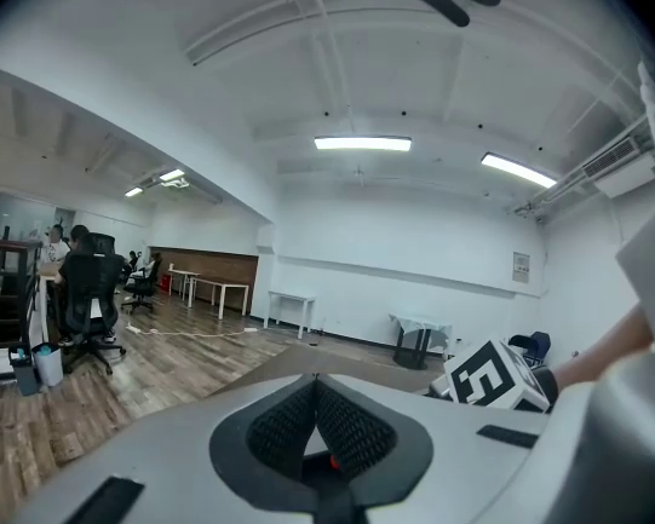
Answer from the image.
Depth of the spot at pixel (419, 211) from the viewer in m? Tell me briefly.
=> Close to 3.54m.
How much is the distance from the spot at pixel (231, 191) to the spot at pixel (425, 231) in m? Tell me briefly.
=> Straight line: 3.60m.
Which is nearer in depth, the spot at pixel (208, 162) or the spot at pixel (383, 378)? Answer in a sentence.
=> That's the spot at pixel (383, 378).
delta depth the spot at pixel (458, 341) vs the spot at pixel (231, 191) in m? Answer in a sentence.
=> My estimate is 0.53m.
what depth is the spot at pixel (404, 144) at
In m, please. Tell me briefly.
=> Depth: 2.14m.
